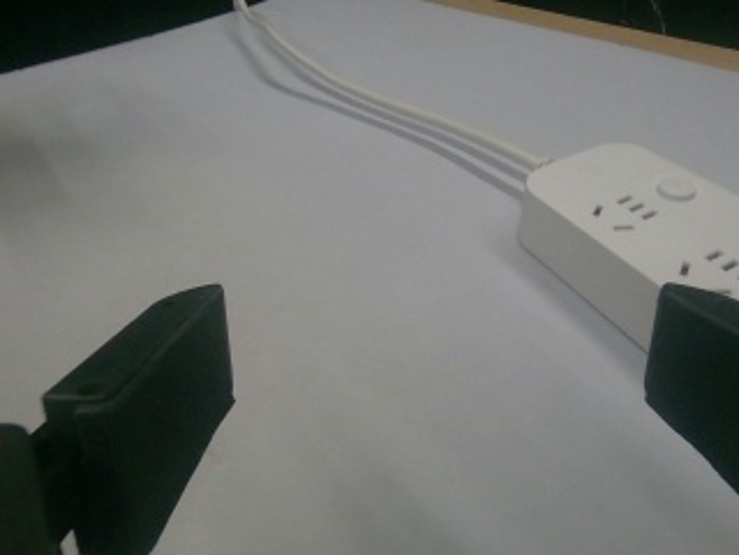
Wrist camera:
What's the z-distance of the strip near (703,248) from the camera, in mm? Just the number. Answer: 178
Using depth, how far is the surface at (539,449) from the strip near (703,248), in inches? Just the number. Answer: 3.7
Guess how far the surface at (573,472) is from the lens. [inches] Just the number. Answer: 6.1
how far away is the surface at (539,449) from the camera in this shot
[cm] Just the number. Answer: 16.1
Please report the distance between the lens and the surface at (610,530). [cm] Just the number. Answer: 14.1
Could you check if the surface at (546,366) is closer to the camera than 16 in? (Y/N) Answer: Y.
